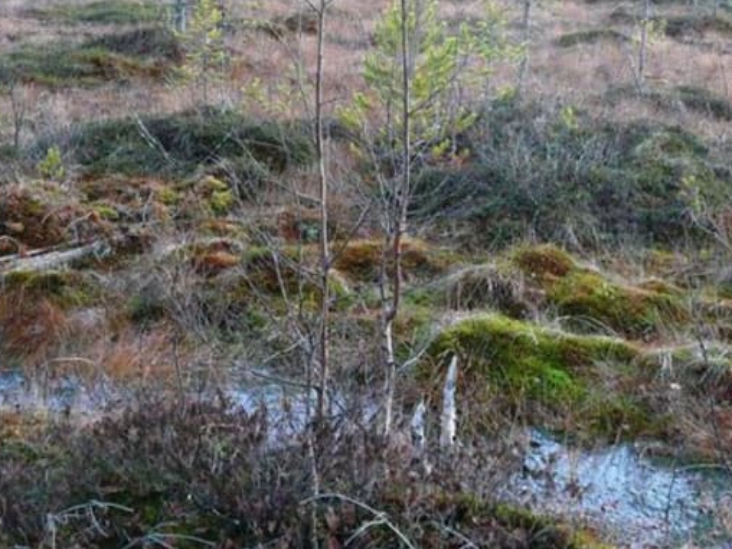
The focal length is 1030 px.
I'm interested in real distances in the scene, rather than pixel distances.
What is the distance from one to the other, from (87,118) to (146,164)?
232cm

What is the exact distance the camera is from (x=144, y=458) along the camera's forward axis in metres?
4.38

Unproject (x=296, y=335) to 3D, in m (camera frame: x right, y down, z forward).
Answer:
(-0.32, 0.28, 4.78)

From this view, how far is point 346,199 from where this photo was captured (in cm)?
956

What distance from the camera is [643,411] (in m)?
6.37

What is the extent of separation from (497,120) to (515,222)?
9.59 ft

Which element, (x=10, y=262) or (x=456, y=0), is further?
(x=456, y=0)

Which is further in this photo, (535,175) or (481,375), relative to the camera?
(535,175)

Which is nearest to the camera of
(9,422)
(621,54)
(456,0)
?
(9,422)

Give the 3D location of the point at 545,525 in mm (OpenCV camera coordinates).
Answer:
(733, 1023, 4192)

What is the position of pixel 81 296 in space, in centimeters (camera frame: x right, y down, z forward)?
(-211, 16, 768)

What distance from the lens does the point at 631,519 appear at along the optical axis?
5.16 meters

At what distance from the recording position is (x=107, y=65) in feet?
56.1

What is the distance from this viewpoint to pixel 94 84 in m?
16.2

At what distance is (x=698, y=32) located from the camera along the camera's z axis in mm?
23055

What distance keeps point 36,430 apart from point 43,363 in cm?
151

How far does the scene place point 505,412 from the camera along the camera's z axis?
6347 mm

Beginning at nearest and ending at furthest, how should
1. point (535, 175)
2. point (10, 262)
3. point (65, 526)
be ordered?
point (65, 526) < point (10, 262) < point (535, 175)

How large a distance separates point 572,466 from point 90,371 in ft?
9.87

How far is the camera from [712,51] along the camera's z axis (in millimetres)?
20344

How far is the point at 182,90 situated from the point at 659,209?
727cm

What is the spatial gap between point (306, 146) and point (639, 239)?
4.11m
